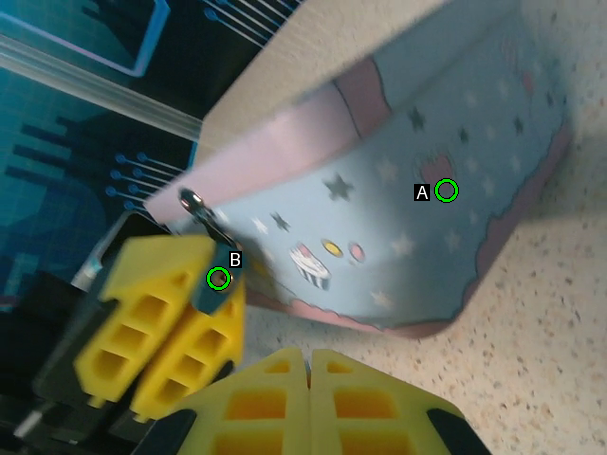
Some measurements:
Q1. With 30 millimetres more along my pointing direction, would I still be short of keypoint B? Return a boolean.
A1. True

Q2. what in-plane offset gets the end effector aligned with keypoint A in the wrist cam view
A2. 38 millimetres right; 37 millimetres up.

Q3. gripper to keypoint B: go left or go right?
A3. Left.

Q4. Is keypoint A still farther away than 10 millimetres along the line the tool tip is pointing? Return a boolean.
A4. True

